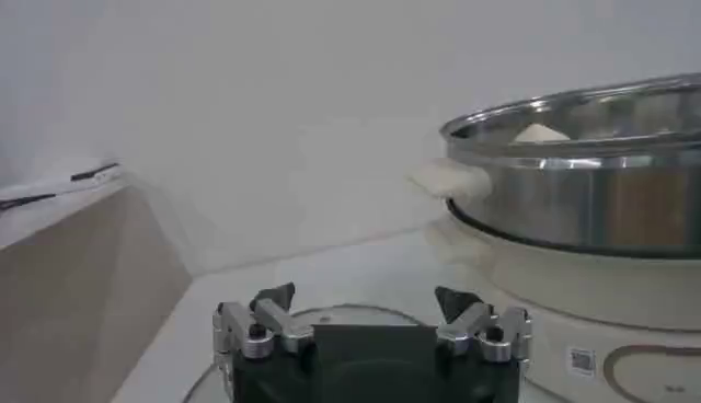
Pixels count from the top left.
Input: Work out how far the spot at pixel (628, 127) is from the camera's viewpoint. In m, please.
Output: 0.410m
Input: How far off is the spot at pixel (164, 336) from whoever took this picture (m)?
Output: 0.512m
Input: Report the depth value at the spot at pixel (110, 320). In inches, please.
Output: 28.2in
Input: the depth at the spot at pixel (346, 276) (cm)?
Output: 57.1cm
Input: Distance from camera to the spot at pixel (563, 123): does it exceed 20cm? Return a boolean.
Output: True
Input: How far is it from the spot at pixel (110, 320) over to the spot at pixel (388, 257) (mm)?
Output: 573mm
